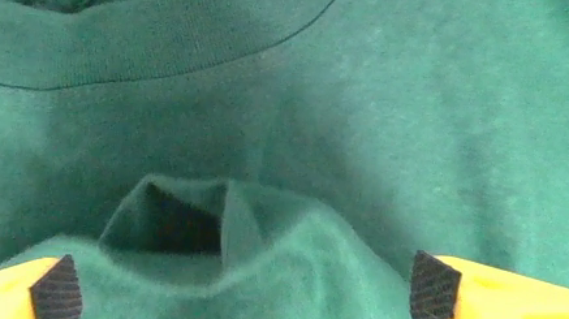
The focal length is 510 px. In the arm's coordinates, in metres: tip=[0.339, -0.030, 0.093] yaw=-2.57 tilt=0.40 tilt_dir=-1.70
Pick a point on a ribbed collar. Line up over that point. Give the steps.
Ribbed collar: pixel (208, 21)
Going straight down, the gripper lands at: (180, 168)
Offset right in the picture ≈ 0.011 m
Offset up in the picture ≈ 0.047 m
Picture right, in the arm's axes = (cos(yaw), sin(yaw)) = (cos(-2.57), sin(-2.57)) = (-0.841, -0.541)
Picture up, in the arm's axes = (-sin(yaw), cos(yaw)) = (0.541, -0.841)
Move = offset right * picture right + offset up * picture up = 0.011 * (-0.841, -0.541) + 0.047 * (0.541, -0.841) = (0.016, -0.045) m
Goal = tip + move = (0.339, -0.030) + (0.016, -0.045) = (0.355, -0.075) m
Distance to move = sqrt(0.016^2 + (-0.045)^2) = 0.048 m
Already lined up (within 0.02 m)? 0.048 >= 0.02, so no
